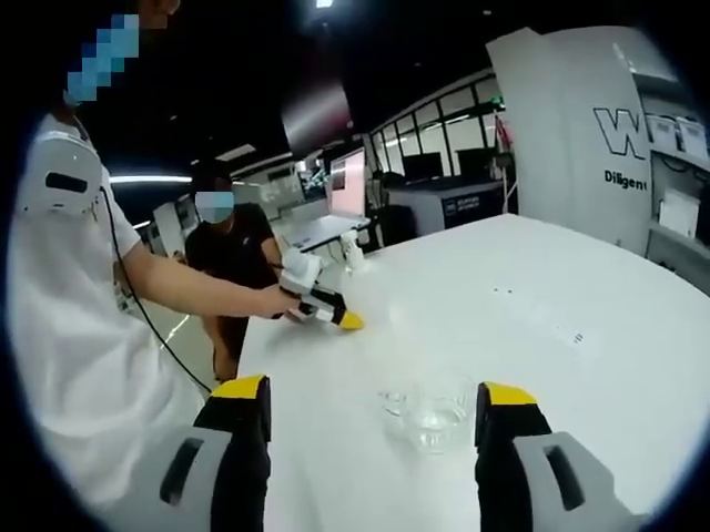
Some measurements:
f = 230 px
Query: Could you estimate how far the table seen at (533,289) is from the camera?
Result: 44.5 centimeters
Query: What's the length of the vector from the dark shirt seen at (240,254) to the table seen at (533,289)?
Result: 105.9 centimeters
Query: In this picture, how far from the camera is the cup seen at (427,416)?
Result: 25.8 centimeters
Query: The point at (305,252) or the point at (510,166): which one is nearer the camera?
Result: The point at (305,252)
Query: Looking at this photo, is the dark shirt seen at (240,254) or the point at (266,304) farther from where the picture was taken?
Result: The dark shirt seen at (240,254)
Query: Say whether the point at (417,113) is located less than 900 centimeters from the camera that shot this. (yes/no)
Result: Yes
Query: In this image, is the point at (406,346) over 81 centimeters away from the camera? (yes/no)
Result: No
